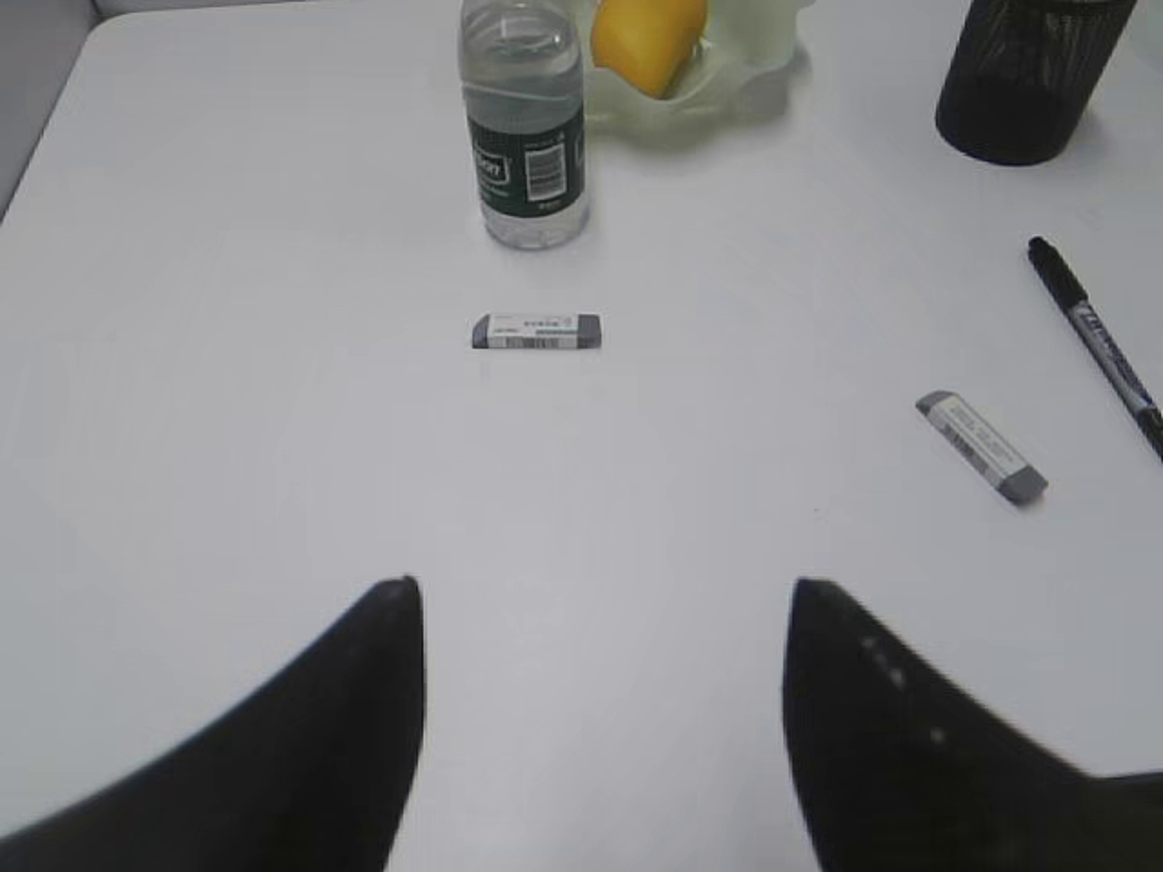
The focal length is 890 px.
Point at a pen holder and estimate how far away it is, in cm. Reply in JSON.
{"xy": [1027, 64], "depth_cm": 47.6}
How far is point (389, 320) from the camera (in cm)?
46.1
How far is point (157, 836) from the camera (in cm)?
6.4
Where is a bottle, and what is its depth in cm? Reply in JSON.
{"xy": [518, 44], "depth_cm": 40.3}
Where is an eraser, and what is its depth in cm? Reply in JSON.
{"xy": [498, 331], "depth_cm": 44.7}
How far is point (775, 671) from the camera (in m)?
0.345
